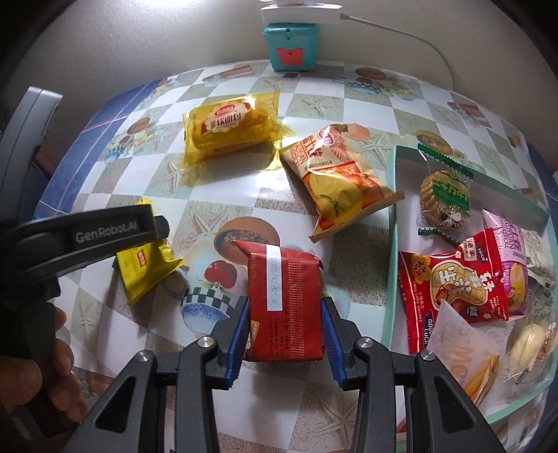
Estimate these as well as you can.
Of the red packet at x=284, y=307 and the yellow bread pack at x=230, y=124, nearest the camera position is the red packet.
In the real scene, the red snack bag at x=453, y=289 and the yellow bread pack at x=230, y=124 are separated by 22 centimetres, point to point.
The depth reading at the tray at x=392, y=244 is 13 centimetres.
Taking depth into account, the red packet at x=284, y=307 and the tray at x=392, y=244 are 8 centimetres apart.
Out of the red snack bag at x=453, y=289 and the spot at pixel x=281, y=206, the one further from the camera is the spot at pixel x=281, y=206.
